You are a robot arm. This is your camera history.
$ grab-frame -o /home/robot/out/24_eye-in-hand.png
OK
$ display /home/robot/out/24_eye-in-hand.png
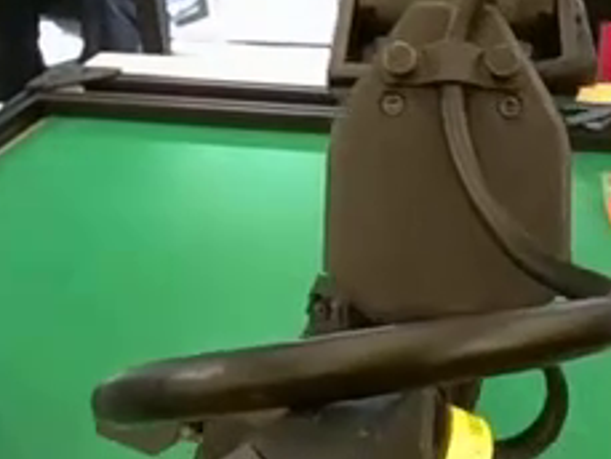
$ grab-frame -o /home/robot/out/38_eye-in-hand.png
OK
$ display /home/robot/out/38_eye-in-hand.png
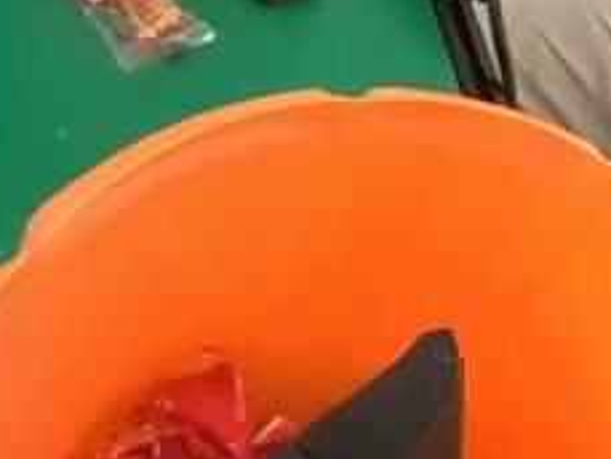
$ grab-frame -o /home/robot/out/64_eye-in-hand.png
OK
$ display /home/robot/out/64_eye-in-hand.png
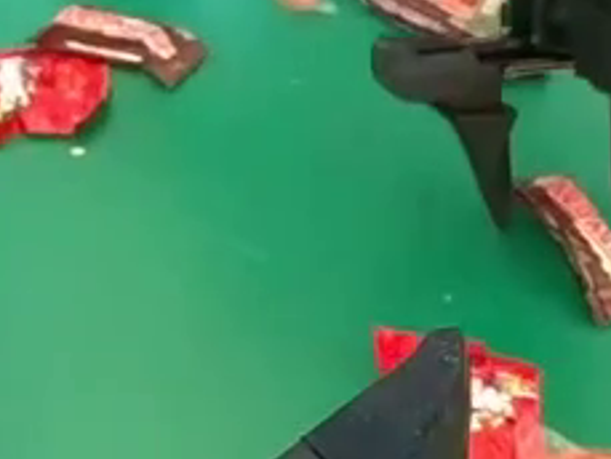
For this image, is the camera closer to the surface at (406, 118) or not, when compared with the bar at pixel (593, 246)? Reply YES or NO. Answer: NO
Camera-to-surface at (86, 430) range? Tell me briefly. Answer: The camera depth at the surface at (86, 430) is 14.8 inches.
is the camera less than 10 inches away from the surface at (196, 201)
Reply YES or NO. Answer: NO
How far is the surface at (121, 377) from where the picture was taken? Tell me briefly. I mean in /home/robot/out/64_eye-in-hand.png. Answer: The surface at (121, 377) is at a depth of 15.5 inches.
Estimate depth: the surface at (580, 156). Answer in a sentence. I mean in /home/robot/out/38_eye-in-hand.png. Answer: From the lens, the surface at (580, 156) is about 7.4 inches away.
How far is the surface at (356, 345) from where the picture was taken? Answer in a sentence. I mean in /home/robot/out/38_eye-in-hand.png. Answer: Along the camera's viewing axis, the surface at (356, 345) is 9.9 inches out.
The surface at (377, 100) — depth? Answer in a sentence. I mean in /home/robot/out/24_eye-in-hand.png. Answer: Relative to the camera, the surface at (377, 100) sits at a depth of 8.4 inches.
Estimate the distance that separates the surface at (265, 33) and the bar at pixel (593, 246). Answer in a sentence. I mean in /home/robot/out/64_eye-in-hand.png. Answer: Taking depth into account, the surface at (265, 33) and the bar at pixel (593, 246) are 9.9 inches apart.
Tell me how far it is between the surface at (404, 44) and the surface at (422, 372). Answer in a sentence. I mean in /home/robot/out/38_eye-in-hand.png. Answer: distance from the surface at (404, 44) to the surface at (422, 372) is roughly 11.8 inches
